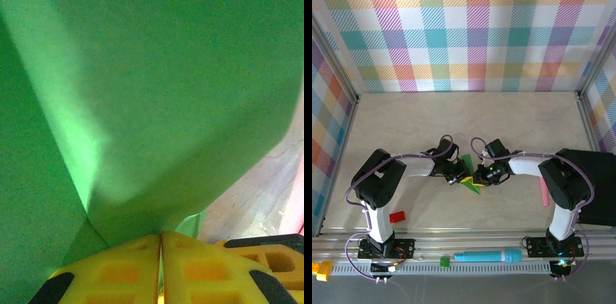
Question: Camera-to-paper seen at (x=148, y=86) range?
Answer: Roughly 60 mm from the viewpoint.

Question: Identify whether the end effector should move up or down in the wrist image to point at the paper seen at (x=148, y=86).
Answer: I'd say up.

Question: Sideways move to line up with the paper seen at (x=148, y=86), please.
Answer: Probably 3 mm to the left.

